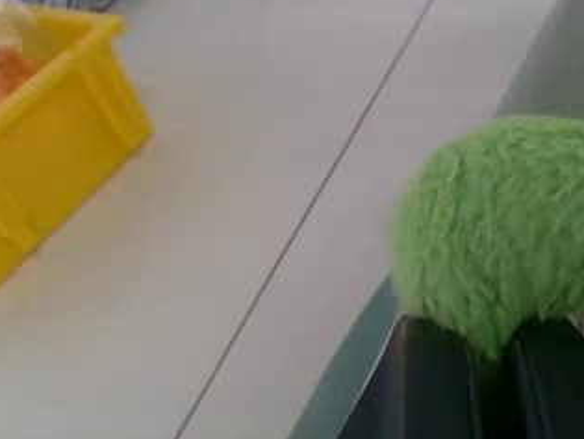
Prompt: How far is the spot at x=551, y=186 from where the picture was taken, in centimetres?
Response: 8 cm.

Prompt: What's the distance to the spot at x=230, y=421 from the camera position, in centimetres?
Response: About 30 cm.

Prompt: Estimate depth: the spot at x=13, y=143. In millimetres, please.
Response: It's about 403 mm away.

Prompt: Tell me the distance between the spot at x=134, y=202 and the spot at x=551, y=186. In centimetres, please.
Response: That's roughly 38 cm.

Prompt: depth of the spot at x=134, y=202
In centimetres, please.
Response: 43 cm or so.

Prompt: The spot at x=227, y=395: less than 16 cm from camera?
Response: No.

